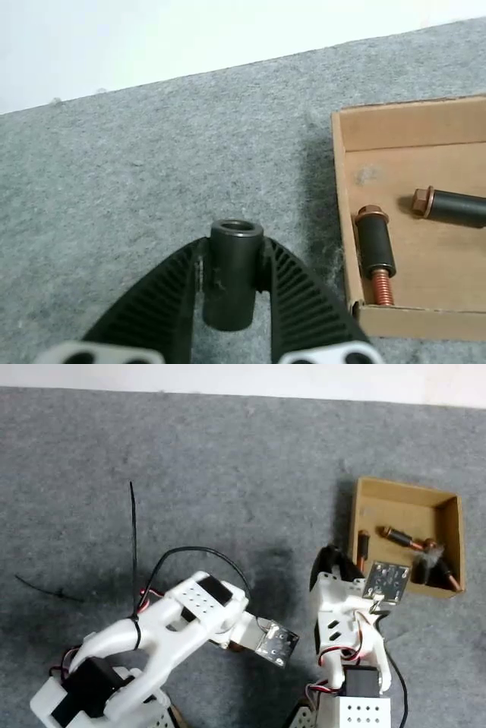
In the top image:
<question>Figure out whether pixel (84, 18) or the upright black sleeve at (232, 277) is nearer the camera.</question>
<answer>the upright black sleeve at (232, 277)</answer>
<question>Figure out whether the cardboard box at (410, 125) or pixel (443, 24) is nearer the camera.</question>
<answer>the cardboard box at (410, 125)</answer>
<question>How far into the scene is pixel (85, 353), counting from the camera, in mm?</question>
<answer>~69 millimeters</answer>
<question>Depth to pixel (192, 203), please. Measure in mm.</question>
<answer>~271 millimeters</answer>
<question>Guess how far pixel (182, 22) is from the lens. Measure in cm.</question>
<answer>~39.6 centimeters</answer>
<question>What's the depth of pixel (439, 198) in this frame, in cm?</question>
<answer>~21.0 centimeters</answer>
